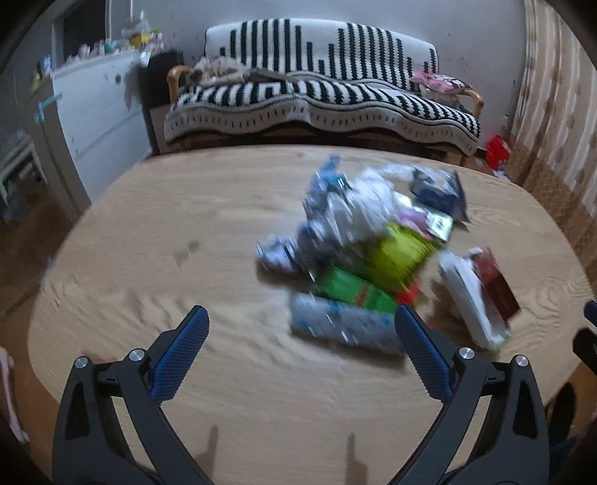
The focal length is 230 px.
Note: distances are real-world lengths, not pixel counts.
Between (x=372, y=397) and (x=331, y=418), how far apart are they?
3.8 centimetres

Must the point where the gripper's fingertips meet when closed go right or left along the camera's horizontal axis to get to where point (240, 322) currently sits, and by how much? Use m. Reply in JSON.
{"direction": "left", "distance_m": 0.054}

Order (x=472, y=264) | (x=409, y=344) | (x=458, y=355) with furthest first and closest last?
(x=472, y=264) > (x=409, y=344) > (x=458, y=355)

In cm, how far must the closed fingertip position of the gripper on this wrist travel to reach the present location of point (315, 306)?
6.0

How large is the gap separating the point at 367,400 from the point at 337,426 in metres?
0.033

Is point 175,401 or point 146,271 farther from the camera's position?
point 146,271

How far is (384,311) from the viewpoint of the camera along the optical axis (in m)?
0.177

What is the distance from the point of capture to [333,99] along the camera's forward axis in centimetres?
83.8

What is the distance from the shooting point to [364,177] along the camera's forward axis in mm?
239

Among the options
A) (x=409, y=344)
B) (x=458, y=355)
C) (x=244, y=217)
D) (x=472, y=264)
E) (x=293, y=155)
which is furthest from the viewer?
(x=293, y=155)

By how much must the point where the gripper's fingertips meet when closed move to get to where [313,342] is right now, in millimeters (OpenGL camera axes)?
(13, -53, -56)

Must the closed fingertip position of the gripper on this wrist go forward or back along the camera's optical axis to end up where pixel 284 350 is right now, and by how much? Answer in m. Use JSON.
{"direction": "forward", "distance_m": 0.050}

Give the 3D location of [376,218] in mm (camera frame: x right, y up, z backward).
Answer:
(68, 20, -194)

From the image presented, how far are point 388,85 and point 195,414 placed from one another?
1647mm

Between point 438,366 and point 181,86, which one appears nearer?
point 438,366

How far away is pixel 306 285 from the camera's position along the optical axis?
0.227 m

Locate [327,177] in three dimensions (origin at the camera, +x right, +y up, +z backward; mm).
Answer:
(29, 66, -227)

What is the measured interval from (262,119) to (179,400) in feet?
3.228

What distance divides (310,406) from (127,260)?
0.889 ft

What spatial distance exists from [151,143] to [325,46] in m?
1.365

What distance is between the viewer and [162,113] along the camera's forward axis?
3.878 feet

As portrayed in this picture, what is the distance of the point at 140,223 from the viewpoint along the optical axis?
286mm

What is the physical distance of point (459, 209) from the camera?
288 millimetres

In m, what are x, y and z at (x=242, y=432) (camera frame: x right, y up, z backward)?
(-0.044, -0.148, -0.128)

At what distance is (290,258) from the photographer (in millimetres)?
221

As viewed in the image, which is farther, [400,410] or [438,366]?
[400,410]

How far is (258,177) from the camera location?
1.193ft
